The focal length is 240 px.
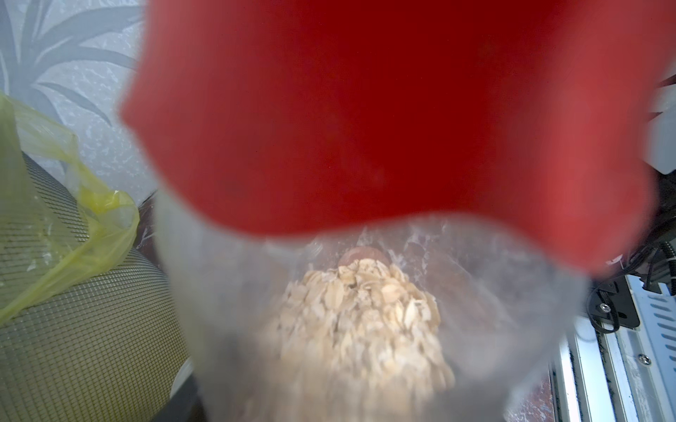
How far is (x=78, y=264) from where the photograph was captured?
0.15 m

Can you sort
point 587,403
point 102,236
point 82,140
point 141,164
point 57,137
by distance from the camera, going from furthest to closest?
point 141,164, point 82,140, point 587,403, point 57,137, point 102,236

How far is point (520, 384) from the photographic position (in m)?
0.26

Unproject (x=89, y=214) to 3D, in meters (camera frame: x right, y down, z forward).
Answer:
(-0.199, 0.003, 0.190)

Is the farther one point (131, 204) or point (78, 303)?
point (131, 204)

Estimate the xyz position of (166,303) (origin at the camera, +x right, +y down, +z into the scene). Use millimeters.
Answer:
(-188, 97, 262)

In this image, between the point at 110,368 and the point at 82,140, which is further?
the point at 82,140

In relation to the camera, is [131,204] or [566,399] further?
[566,399]

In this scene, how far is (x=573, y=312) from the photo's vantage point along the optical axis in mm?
292

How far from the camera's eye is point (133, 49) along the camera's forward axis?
460 mm

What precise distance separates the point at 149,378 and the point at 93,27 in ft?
1.74

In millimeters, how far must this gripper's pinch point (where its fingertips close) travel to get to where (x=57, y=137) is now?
287

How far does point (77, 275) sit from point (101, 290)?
4.0cm

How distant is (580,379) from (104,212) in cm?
50.0

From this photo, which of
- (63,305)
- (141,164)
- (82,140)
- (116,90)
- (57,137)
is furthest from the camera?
(141,164)

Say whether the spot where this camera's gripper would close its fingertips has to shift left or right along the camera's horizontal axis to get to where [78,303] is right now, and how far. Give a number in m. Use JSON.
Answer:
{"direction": "left", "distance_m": 0.178}

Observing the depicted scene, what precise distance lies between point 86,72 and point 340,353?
0.60m

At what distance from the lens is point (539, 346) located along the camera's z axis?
0.27 metres

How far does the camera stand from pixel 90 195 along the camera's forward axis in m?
0.20

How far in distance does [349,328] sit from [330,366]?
0.63 inches

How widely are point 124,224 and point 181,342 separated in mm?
145

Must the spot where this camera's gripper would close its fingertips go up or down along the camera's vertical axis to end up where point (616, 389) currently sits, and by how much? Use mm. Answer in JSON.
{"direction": "down", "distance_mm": 129}

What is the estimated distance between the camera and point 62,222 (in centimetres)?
16.0

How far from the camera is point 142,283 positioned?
232mm

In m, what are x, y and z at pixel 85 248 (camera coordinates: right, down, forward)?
(-0.173, 0.025, 0.163)

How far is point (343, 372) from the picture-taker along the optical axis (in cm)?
7.2

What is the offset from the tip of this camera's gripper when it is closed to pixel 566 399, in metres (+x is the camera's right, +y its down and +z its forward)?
(0.243, 0.137, 0.154)
